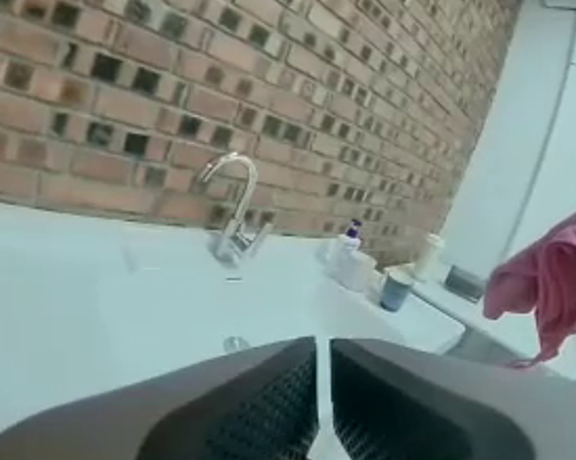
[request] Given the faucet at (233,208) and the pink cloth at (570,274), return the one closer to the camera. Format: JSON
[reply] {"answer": "pink cloth"}
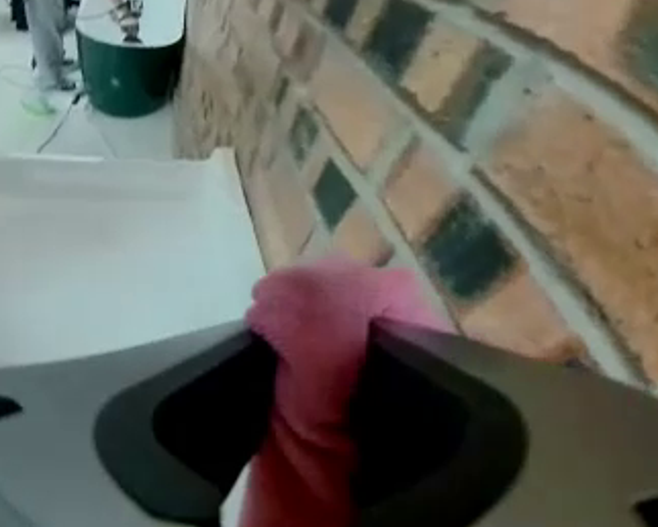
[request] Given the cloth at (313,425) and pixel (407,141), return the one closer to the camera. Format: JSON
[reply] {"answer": "cloth at (313,425)"}
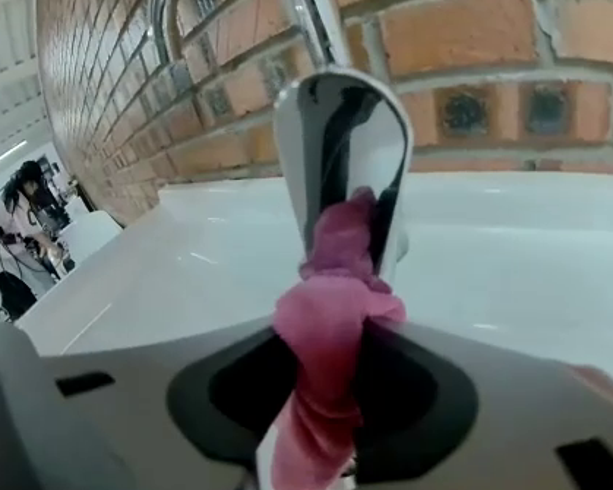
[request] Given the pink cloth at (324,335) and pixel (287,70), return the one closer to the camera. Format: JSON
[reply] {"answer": "pink cloth at (324,335)"}
